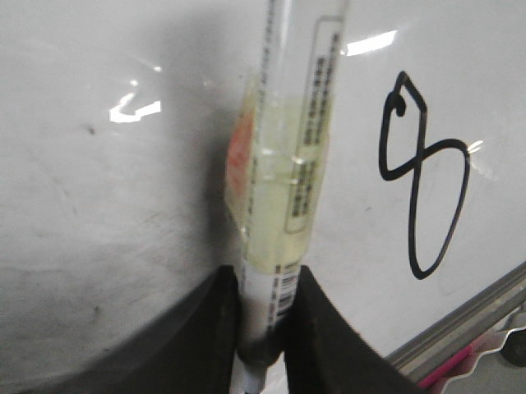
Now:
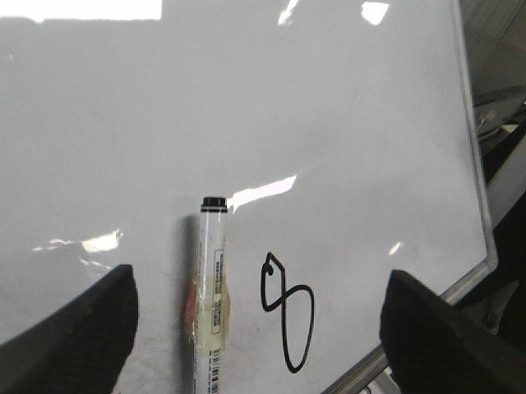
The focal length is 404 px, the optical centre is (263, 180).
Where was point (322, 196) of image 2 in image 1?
out of view
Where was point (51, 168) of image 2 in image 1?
out of view
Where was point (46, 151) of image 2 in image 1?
out of view
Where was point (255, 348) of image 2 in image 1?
[359, 239]
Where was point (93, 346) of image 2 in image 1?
on the gripper
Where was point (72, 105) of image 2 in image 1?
out of view
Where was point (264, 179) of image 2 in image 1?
out of view
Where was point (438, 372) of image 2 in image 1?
on the gripper
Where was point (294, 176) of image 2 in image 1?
out of view
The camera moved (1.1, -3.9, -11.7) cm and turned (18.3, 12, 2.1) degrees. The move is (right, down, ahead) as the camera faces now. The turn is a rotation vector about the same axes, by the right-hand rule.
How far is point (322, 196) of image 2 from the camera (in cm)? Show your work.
Same point in image 1: out of view, so can't triangulate
Estimated depth ≈ 28.4 cm
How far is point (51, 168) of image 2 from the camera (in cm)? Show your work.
Same point in image 1: out of view, so can't triangulate
Estimated depth ≈ 17.6 cm
